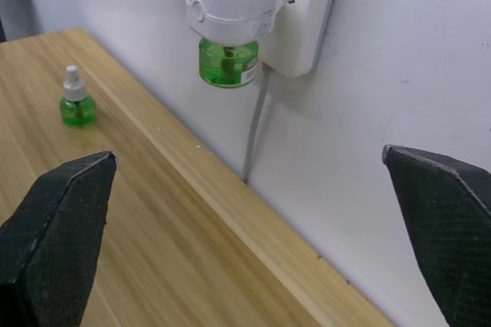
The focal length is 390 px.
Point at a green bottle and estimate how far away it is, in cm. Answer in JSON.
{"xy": [226, 67], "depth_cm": 27.0}
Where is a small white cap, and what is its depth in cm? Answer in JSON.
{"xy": [76, 91], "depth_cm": 47.3}
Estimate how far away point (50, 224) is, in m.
0.065
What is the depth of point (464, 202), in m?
0.071
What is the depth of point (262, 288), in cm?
35.3
